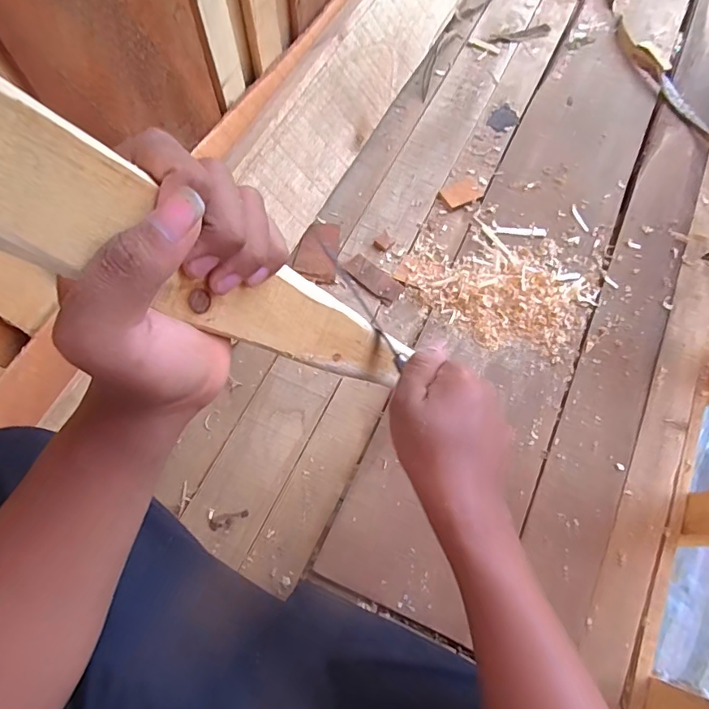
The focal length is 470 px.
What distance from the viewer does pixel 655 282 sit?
659mm

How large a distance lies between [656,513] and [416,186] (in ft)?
1.772

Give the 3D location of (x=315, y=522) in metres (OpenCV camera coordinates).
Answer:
(-0.044, 0.191, 0.538)

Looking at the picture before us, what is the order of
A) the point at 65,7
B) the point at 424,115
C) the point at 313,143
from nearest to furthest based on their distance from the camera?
the point at 65,7
the point at 313,143
the point at 424,115

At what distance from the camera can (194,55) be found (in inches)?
21.08

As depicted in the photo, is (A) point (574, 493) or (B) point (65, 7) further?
(A) point (574, 493)

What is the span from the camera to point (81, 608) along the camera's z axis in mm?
248

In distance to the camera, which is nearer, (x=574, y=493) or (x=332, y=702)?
(x=332, y=702)

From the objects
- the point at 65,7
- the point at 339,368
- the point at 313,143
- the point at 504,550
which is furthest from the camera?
the point at 313,143

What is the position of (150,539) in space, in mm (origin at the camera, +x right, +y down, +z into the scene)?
(-134, 121, 310)

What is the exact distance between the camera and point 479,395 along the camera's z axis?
333 millimetres

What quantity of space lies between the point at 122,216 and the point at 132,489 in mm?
139

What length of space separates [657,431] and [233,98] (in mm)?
691

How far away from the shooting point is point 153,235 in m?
0.165

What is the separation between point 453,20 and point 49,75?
0.736m

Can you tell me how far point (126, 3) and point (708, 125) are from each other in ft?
2.847

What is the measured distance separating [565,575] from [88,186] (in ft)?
1.865

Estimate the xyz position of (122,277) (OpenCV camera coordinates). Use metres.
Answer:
(-0.080, -0.027, 0.162)

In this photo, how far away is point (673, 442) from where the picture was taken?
0.577 meters

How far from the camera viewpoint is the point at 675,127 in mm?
783

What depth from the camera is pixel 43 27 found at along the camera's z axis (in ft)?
1.232

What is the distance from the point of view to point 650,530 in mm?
543

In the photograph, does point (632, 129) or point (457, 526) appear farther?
point (632, 129)
